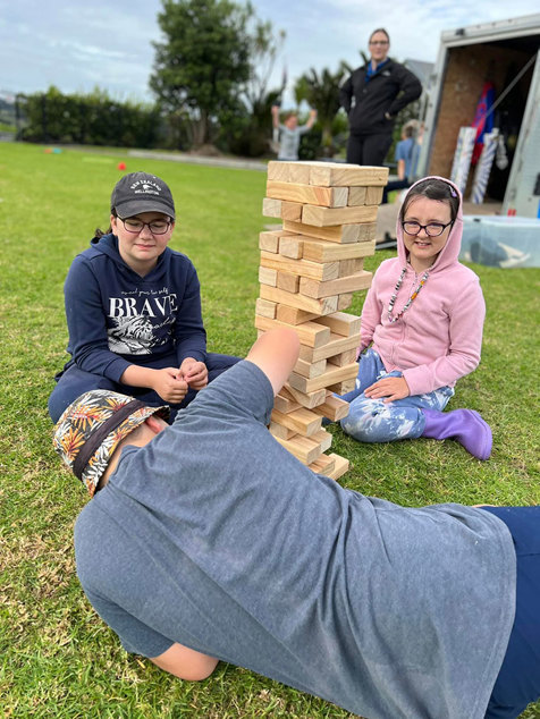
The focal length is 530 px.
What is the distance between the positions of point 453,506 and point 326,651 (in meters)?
0.54

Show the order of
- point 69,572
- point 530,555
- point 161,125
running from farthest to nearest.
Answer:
point 161,125
point 69,572
point 530,555

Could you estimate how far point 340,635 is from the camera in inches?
44.5

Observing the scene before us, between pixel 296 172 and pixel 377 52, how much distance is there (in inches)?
199

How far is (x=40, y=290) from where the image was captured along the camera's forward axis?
4.30m

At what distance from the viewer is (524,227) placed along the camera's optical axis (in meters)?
6.43

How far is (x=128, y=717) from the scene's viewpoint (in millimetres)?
1429

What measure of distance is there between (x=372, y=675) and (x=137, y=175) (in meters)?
1.98

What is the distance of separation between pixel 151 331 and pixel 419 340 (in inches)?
55.1

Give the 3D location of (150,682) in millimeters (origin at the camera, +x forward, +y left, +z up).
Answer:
(1516, 345, -931)

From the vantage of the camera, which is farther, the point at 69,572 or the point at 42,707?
the point at 69,572

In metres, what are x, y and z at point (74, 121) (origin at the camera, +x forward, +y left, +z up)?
(25.06, 9.33, 11.34)

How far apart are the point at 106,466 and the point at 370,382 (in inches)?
73.2

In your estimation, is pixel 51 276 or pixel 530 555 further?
pixel 51 276

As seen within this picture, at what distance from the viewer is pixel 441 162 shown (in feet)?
31.9

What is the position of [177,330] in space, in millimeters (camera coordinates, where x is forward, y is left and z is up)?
(2744, 483, 151)

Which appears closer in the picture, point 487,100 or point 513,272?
point 513,272

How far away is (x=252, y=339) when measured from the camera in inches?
148

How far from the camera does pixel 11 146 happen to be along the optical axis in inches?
782

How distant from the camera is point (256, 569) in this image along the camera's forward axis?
112 centimetres

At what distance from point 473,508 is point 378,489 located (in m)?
0.96

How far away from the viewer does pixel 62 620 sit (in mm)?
1671

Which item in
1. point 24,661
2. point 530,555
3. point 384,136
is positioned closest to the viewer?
point 530,555
